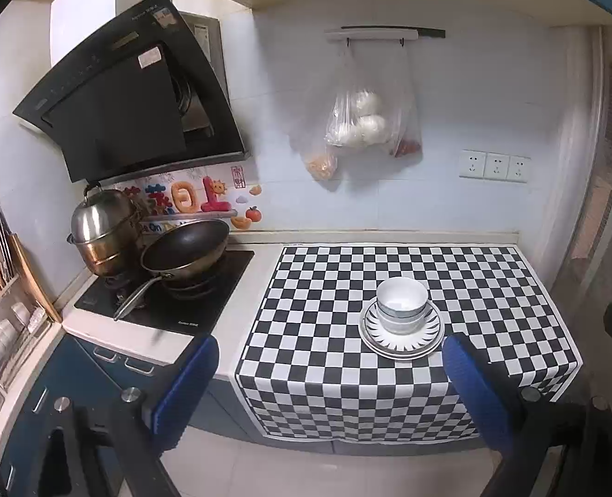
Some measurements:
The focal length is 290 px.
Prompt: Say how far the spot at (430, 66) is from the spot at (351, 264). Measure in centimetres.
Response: They're about 70.2 cm apart.

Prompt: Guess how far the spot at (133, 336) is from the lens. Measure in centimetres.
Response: I'd estimate 77.8 cm.

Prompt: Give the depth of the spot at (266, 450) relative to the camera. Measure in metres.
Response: That's 1.127 m.

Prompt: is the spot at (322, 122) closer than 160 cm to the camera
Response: Yes

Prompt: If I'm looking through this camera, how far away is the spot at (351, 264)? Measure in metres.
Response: 0.957 m, roughly.

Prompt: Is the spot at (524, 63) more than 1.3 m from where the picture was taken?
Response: No

